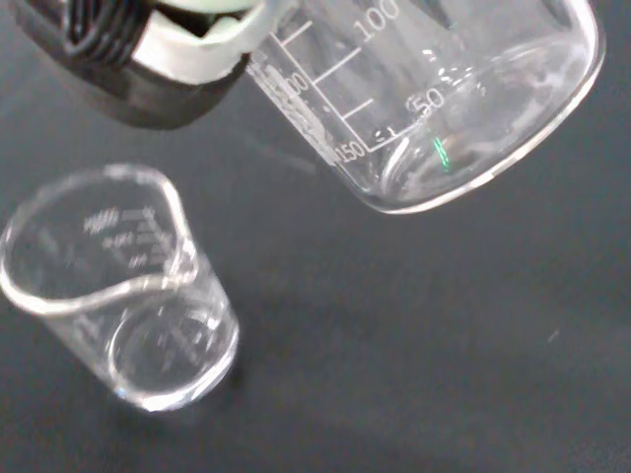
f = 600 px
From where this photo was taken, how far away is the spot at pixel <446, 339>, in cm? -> 28.7 cm
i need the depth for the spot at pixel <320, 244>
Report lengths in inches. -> 13.1 in
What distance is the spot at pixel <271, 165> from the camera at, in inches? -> 14.9 in
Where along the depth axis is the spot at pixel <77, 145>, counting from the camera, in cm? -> 41.2 cm
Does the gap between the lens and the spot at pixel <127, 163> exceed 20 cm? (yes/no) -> Yes
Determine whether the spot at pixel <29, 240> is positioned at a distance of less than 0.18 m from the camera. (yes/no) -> No
